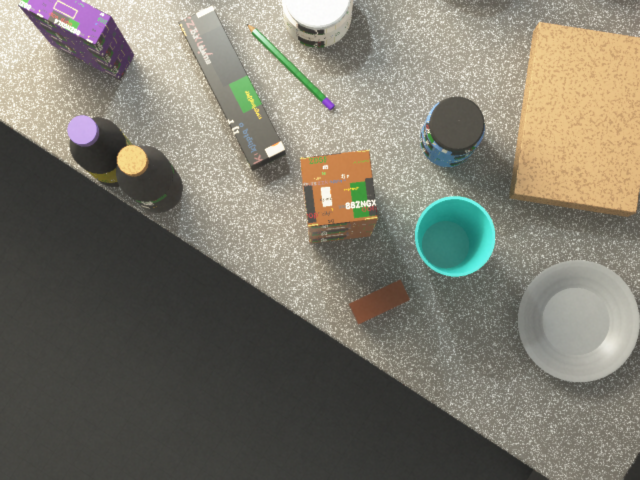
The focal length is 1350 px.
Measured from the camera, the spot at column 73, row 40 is 1.5 m away.
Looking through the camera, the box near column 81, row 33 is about 1.4 m away.
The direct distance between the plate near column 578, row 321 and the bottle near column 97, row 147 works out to 0.6 m.
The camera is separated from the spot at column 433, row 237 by 1.6 m.
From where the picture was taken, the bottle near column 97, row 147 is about 1.4 m away.
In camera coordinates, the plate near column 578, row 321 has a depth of 1.6 m.
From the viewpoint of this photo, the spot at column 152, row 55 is 1.6 m away.
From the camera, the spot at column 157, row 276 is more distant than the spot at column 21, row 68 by 0.7 m.
